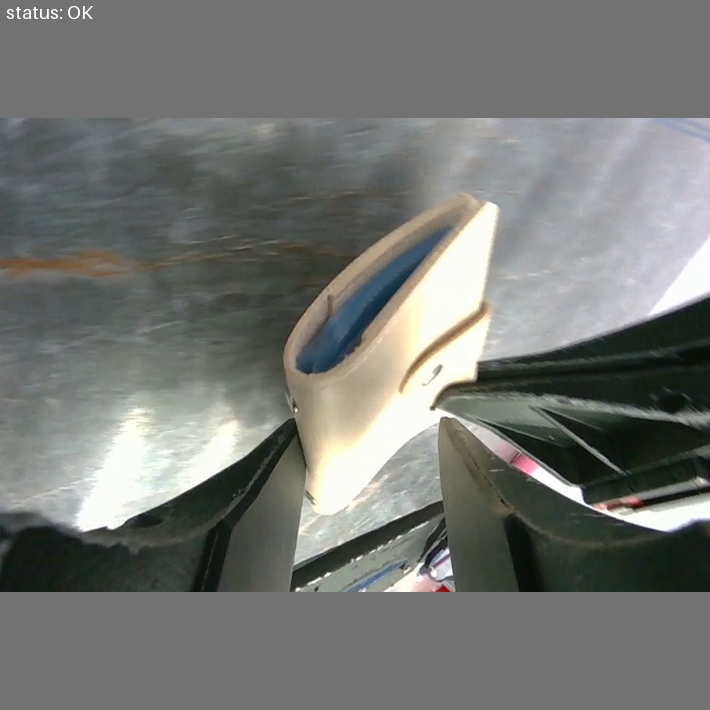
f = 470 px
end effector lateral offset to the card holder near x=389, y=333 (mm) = 5 right
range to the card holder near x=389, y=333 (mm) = 117
